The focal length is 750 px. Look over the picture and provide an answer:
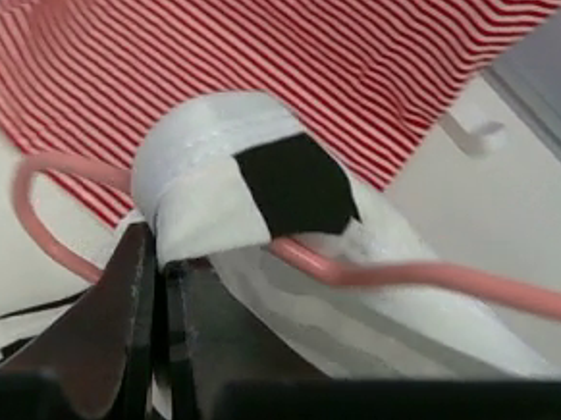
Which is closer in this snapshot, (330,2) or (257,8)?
(330,2)

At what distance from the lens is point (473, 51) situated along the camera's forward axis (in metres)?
0.529

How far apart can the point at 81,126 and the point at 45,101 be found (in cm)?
3.5

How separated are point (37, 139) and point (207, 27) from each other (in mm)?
172

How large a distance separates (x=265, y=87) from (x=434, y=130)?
0.495 ft

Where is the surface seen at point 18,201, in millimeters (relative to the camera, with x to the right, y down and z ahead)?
(-188, -6, 521)

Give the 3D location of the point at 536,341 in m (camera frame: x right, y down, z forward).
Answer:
(0.187, 0.096, 0.592)

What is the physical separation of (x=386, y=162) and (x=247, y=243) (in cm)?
48.7

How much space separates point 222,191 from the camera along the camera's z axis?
14.2cm

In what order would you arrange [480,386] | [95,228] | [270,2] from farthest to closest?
1. [270,2]
2. [95,228]
3. [480,386]

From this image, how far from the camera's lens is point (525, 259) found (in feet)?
2.036

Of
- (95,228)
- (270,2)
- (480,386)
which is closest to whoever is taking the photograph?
(480,386)

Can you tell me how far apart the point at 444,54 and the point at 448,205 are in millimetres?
134

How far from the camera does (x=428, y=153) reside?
25.40 inches

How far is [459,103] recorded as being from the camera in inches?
25.62

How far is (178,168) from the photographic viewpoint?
0.144 m

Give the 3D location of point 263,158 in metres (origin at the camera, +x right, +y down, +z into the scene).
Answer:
(-0.004, -0.010, 0.149)

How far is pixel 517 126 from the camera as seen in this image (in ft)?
2.235

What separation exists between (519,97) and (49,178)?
429mm

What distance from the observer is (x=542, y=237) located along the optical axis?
633 mm

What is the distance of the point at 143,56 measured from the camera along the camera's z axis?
602 millimetres
